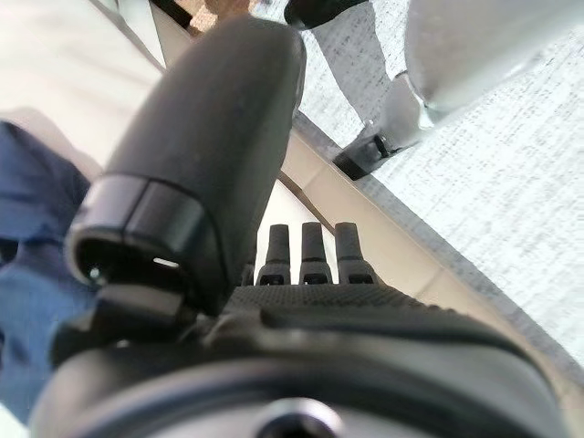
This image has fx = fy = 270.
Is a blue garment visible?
yep
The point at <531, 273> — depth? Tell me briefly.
Around 513 mm.
